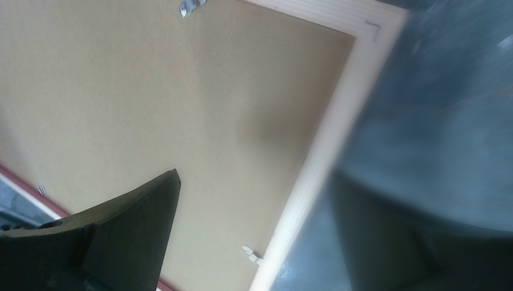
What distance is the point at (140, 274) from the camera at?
About 0.098 meters.

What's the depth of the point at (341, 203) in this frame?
It's 0.125 meters away.

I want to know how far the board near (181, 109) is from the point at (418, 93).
~0.154 meters

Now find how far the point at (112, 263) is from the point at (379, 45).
About 0.144 meters.

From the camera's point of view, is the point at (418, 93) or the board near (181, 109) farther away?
I think the board near (181, 109).

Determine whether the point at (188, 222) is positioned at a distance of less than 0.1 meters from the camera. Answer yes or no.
no

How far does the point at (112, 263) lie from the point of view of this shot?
Around 0.080 meters.

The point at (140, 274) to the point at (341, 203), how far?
Approximately 0.092 meters.

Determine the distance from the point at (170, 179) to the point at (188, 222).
Looks like 0.128 meters.

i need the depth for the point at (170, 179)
0.132 meters from the camera.

